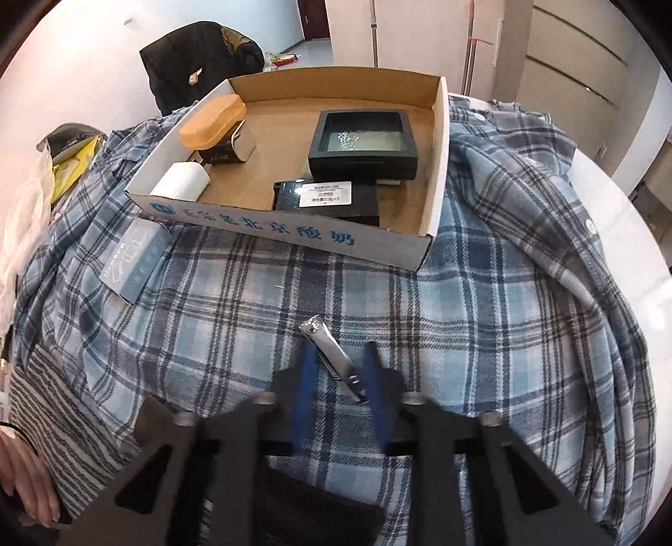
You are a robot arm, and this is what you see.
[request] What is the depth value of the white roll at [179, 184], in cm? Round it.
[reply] 17 cm
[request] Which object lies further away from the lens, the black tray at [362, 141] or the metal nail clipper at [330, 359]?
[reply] the black tray
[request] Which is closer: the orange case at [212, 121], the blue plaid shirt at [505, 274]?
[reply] the blue plaid shirt
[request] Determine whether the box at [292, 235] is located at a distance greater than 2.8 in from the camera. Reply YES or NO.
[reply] YES
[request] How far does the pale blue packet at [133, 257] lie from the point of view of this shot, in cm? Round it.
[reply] 15 cm
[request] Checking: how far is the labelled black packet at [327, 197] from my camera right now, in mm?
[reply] 153 mm
